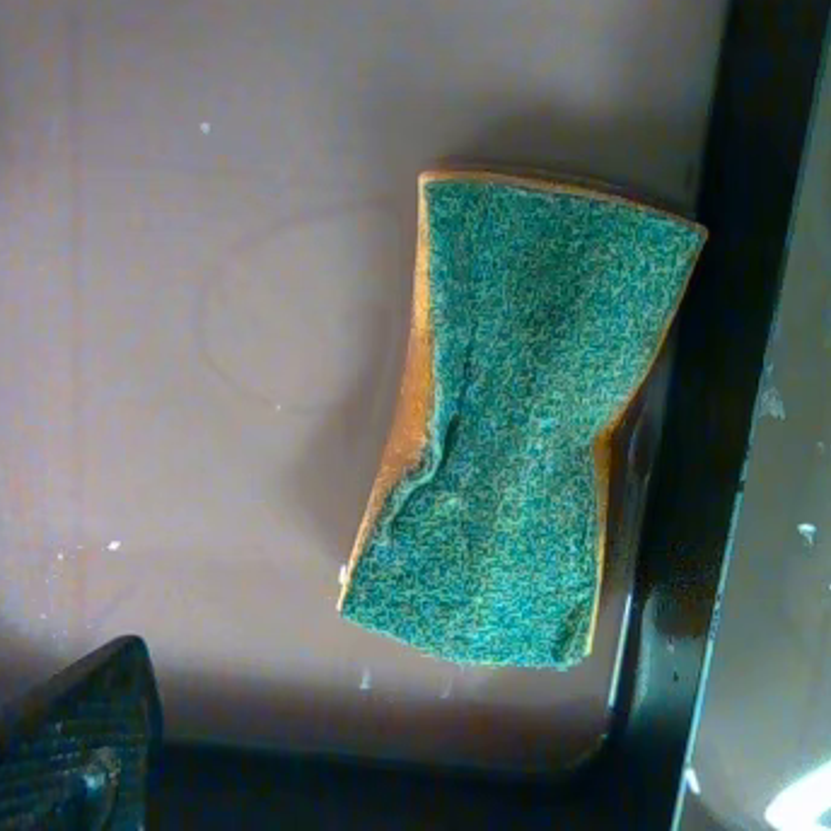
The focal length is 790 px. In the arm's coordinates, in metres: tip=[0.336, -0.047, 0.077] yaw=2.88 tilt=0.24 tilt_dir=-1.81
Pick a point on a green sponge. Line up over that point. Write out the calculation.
Green sponge: pixel (515, 421)
Where the gripper would land: (513, 513)
Offset right in the picture ~ 0.000 m
Offset up in the picture ~ 0.018 m
Picture right, in the arm's axes = (cos(yaw), sin(yaw)) = (cos(2.88), sin(2.88)) = (-0.966, 0.259)
Picture up, in the arm's axes = (-sin(yaw), cos(yaw)) = (-0.259, -0.966)
Move = offset right * picture right + offset up * picture up = 0.000 * (-0.966, 0.259) + 0.018 * (-0.259, -0.966) = (-0.005, -0.017) m
New position = tip + move = (0.336, -0.047) + (-0.005, -0.017) = (0.331, -0.064) m
Distance to move = sqrt((-0.005)**2 + (-0.017)**2) = 0.018 m
Lined up to begin with (within 0.02 m)? 0.018 < 0.02, so yes
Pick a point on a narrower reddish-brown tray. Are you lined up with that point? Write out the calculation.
Narrower reddish-brown tray: pixel (102, 324)
Where the gripper would land: (513, 513)
Offset right in the picture ~ -0.089 m
Offset up in the picture ~ 0.032 m
Picture right, in the arm's axes = (cos(yaw), sin(yaw)) = (cos(2.88), sin(2.88)) = (-0.966, 0.259)
Picture up, in the arm's axes = (-sin(yaw), cos(yaw)) = (-0.259, -0.966)
Move = offset right * picture right + offset up * picture up = -0.089 * (-0.966, 0.259) + 0.032 * (-0.259, -0.966) = (0.078, -0.054) m
New position = tip + move = (0.336, -0.047) + (0.078, -0.054) = (0.414, -0.101) m
Distance to move = sqrt(0.078**2 + (-0.054)**2) = 0.095 m
Lined up (within 0.02 m)? 0.095 >= 0.02, so no
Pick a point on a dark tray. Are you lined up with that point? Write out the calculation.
Dark tray: pixel (735, 324)
Where the gripper would land: (513, 513)
Offset right in the picture ~ 0.043 m
Offset up in the picture ~ 0.035 m
Picture right, in the arm's axes = (cos(yaw), sin(yaw)) = (cos(2.88), sin(2.88)) = (-0.966, 0.259)
Picture up, in the arm's axes = (-sin(yaw), cos(yaw)) = (-0.259, -0.966)
Move = offset right * picture right + offset up * picture up = 0.043 * (-0.966, 0.259) + 0.035 * (-0.259, -0.966) = (-0.051, -0.023) m
New position = tip + move = (0.336, -0.047) + (-0.051, -0.023) = (0.285, -0.070) m
Distance to move = sqrt((-0.051)**2 + (-0.023)**2) = 0.056 m
Lined up (within 0.02 m)? 0.056 >= 0.02, so no
